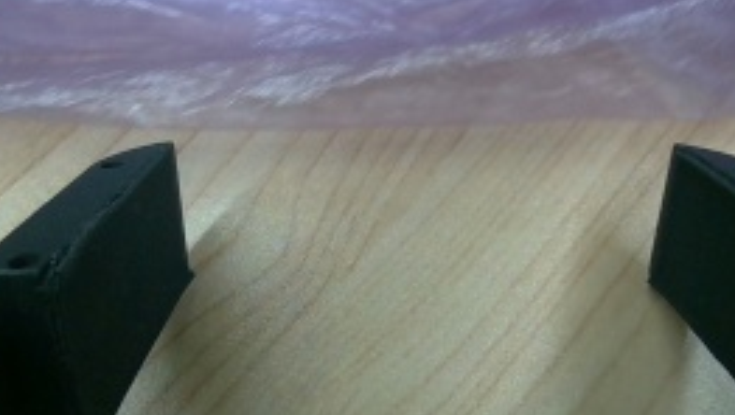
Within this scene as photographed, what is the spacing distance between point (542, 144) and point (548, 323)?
0.03 m

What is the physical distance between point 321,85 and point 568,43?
1.99 inches

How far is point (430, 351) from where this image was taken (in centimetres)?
9.8

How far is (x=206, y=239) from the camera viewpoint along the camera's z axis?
0.10 meters

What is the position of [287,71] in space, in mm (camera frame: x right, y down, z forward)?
(-16, -27, 119)

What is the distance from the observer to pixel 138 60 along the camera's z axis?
0.12 meters

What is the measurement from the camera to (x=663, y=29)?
12.2 cm

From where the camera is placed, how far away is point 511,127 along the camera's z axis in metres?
0.11

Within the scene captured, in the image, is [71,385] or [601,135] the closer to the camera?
[71,385]

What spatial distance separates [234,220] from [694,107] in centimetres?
8.9

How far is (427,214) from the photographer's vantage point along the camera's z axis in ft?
0.35

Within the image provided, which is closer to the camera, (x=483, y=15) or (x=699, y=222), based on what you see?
(x=699, y=222)

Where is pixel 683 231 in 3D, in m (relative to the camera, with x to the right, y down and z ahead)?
(0.043, 0.003, 0.083)

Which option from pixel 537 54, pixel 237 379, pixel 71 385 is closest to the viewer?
pixel 71 385

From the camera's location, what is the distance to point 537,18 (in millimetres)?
124

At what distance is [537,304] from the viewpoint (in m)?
0.10

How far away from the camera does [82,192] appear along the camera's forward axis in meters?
0.07

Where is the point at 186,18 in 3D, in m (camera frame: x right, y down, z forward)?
(-0.037, -0.039, 0.124)

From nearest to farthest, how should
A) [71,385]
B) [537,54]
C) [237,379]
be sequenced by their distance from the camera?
[71,385]
[237,379]
[537,54]

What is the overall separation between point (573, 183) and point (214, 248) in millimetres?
64

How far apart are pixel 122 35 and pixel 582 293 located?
101 mm

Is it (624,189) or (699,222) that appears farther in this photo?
(624,189)

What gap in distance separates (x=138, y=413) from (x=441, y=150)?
66 millimetres
